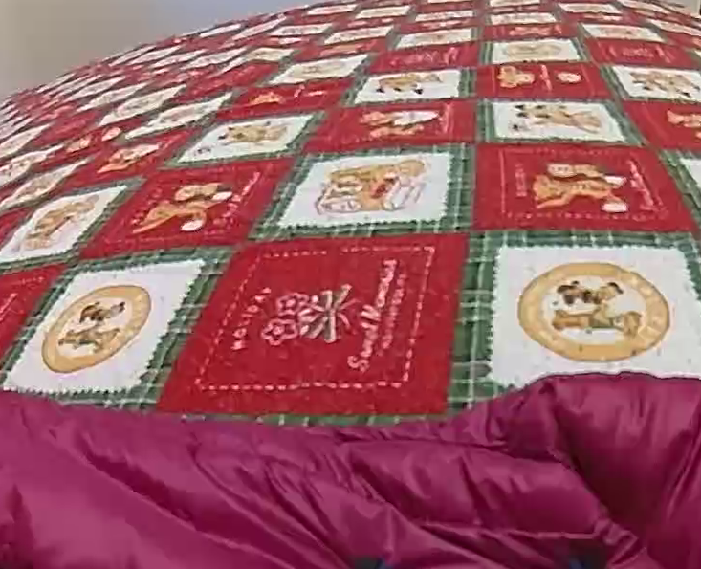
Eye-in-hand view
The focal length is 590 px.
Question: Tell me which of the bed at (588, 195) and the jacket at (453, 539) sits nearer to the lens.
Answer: the jacket

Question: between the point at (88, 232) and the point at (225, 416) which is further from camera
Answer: the point at (88, 232)

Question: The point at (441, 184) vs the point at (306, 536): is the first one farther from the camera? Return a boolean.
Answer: true

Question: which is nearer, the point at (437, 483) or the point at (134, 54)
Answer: the point at (437, 483)

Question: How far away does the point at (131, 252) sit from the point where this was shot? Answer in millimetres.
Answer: 269 mm

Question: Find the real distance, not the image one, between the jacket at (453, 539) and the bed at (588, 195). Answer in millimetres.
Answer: 183 mm

